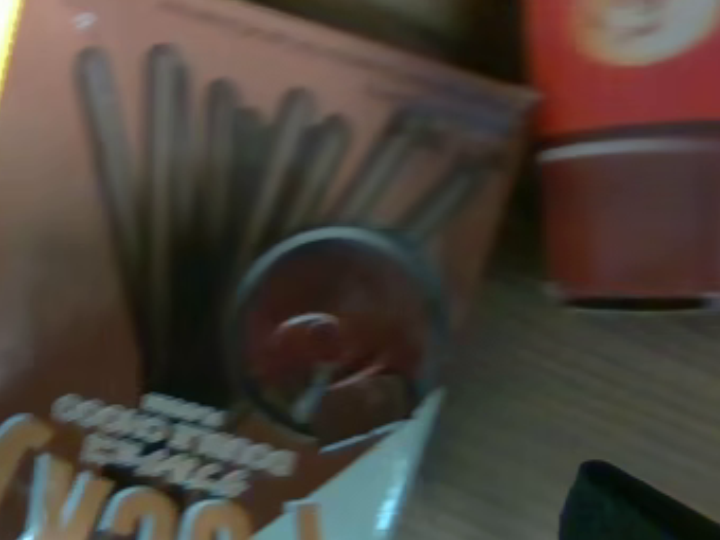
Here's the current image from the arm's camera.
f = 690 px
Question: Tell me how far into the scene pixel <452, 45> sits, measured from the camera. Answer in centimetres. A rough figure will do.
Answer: 12 cm.

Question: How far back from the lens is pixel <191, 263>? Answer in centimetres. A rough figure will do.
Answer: 9 cm.

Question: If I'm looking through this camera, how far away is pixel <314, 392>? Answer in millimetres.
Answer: 99 mm.

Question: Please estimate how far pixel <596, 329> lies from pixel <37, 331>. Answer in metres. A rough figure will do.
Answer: 0.10 m.

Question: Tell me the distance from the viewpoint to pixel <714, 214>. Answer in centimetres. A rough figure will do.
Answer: 10 cm.

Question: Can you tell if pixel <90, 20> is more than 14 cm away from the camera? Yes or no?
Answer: No.

